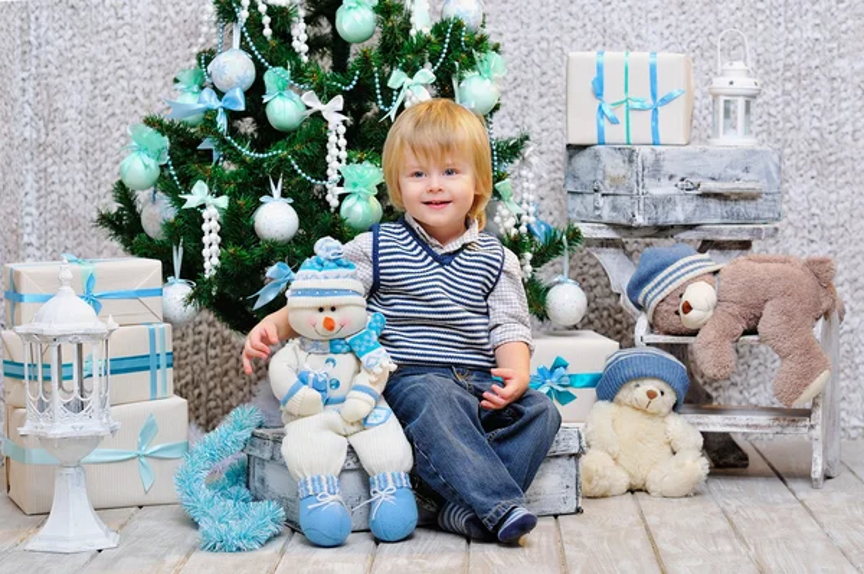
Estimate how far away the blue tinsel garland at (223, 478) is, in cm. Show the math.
Edge pixels: (231, 411), (262, 546)
True size: about 24.5 cm
Apparent size = sqrt((262 - 231)^2 + (546 - 411)^2) = 139 px
Focal length: about 1250 px
Distance = focal length * true size / apparent size = 1250 * 24.5 / 139 = 220.3 cm
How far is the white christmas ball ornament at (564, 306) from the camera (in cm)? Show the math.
Edge pixels: (566, 278), (566, 328)
True size: about 10.7 cm
Apparent size = 328 - 278 = 50 px
Distance = focal length * true size / apparent size = 1250 * 10.7 / 50 = 267.5 cm
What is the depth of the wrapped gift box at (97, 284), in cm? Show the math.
Edge pixels: (4, 293), (161, 290)
True size: about 30.0 cm
Apparent size = sqrt((161 - 4)^2 + (293 - 290)^2) = 157 px
Distance = focal length * true size / apparent size = 1250 * 30.0 / 157 = 238.9 cm
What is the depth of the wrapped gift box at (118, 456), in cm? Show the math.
Edge pixels: (6, 461), (188, 447)
True size: about 34.7 cm
Apparent size = sqrt((188 - 6)^2 + (461 - 447)^2) = 183 px
Distance = focal length * true size / apparent size = 1250 * 34.7 / 183 = 237.0 cm
